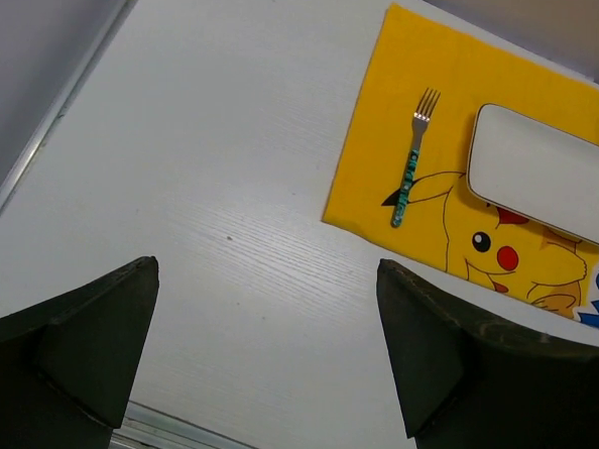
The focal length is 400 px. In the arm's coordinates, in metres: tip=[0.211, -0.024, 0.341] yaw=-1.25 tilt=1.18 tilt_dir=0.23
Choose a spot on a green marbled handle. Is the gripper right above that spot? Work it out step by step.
Green marbled handle: at (406, 183)
Spot straight below the gripper: (216, 316)
Gap right in the image: about 0.249 m
Gap up in the image: about 0.182 m
Image right, in the arm's axes = (cos(yaw), sin(yaw)) = (cos(-1.25), sin(-1.25)) = (0.315, -0.949)
Image up, in the arm's axes = (-sin(yaw), cos(yaw)) = (0.949, 0.315)
Move = gap right * image right + gap up * image up = 0.249 * (0.315, -0.949) + 0.182 * (0.949, 0.315) = (0.251, -0.179) m
Goal = tip + move = (0.211, -0.024) + (0.251, -0.179) = (0.462, -0.203) m
Length of the move = sqrt(0.251^2 + (-0.179)^2) = 0.308 m
Lined up (within 0.02 m)? 0.308 >= 0.02, so no
